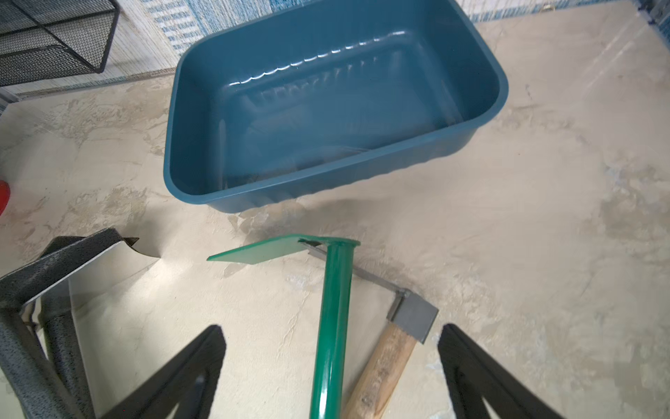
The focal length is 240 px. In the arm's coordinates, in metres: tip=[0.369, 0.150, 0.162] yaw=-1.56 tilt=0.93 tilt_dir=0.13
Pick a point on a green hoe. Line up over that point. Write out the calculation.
Green hoe: at (334, 327)
Where the gripper would land: (357, 336)
Error right in the picture ≈ -0.014 m
Error up in the picture ≈ 0.006 m
Picture right, in the arm's axes = (cos(yaw), sin(yaw)) = (cos(-1.56), sin(-1.56)) = (0.011, -1.000)
Picture up, in the arm's axes = (-sin(yaw), cos(yaw)) = (1.000, 0.011)
Move = error right * picture right + error up * picture up = -0.014 * (0.011, -1.000) + 0.006 * (1.000, 0.011) = (0.006, 0.014) m
New position = tip + move = (0.369, 0.150) + (0.006, 0.014) = (0.375, 0.164) m
Distance to move = sqrt(0.006^2 + 0.014^2) = 0.015 m
Lined up already (within 0.02 m)? 0.015 < 0.02, so yes
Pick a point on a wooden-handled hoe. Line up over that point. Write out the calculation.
Wooden-handled hoe: at (384, 369)
Where the gripper would land: (357, 336)
Error right in the picture ≈ 0.023 m
Error up in the picture ≈ -0.023 m
Picture right, in the arm's axes = (cos(yaw), sin(yaw)) = (cos(-1.56), sin(-1.56)) = (0.011, -1.000)
Picture up, in the arm's axes = (-sin(yaw), cos(yaw)) = (1.000, 0.011)
Move = error right * picture right + error up * picture up = 0.023 * (0.011, -1.000) + (-0.023) * (1.000, 0.011) = (-0.023, -0.023) m
New position = tip + move = (0.369, 0.150) + (-0.023, -0.023) = (0.346, 0.127) m
Distance to move = sqrt((-0.023)^2 + (-0.023)^2) = 0.033 m
Lined up already (within 0.02 m)? 0.033 >= 0.02, so no
